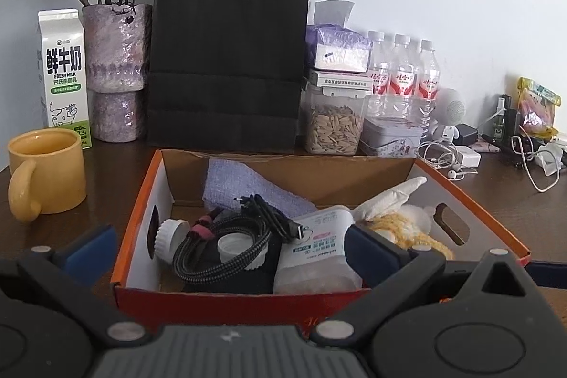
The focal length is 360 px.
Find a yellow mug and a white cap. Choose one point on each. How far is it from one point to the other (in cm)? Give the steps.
Yellow mug: at (47, 164), depth ~ 35.2 cm
White cap: at (174, 231), depth ~ 28.8 cm
Offset in the image plane ~ 16.1 cm
Depth offset = 35.2 - 28.8 = 6.4 cm
Distance = sqrt(offset in the image plane**2 + depth offset**2) = sqrt(16.1**2 + 6.4**2) = 17.3 cm
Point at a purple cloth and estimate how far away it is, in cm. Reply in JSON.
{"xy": [229, 182], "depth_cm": 35.0}
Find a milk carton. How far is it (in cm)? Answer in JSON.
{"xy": [60, 28], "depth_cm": 49.4}
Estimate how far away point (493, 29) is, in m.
0.655
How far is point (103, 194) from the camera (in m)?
0.433
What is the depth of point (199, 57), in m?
0.569
